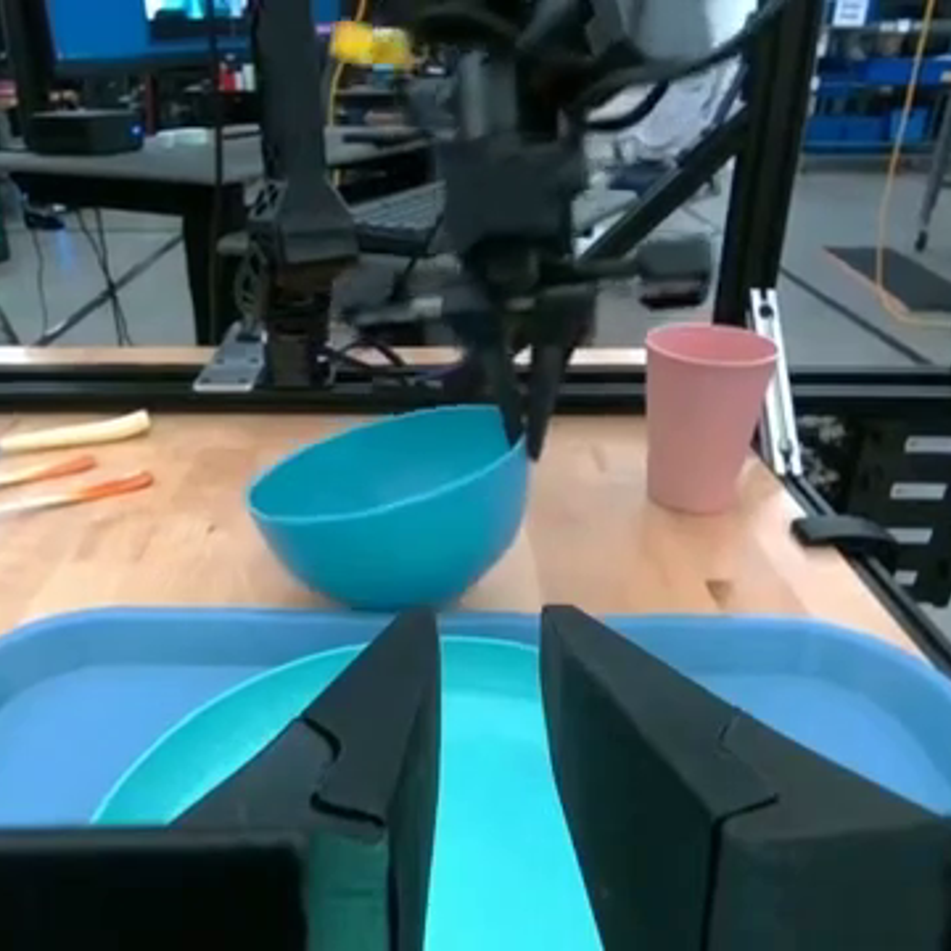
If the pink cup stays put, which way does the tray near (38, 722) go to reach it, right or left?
Right
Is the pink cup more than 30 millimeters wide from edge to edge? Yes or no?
Yes
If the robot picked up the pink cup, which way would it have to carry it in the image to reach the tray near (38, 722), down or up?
Down
